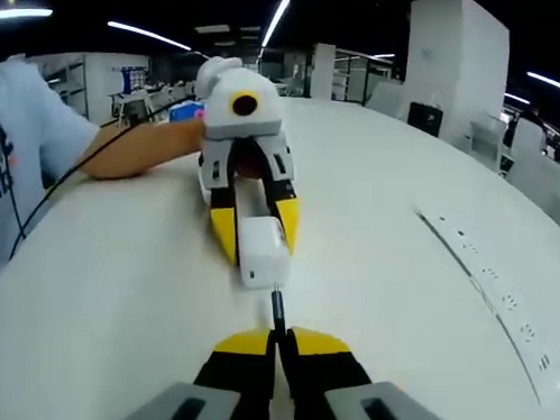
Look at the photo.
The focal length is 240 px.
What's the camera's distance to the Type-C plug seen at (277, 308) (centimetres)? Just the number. 13.0
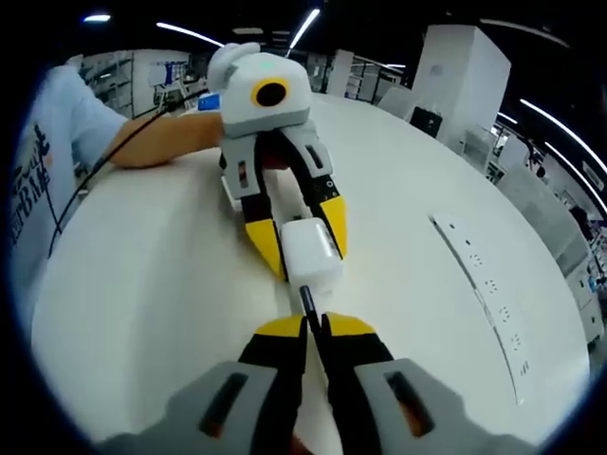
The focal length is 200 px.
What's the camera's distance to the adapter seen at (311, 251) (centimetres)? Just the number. 13.6
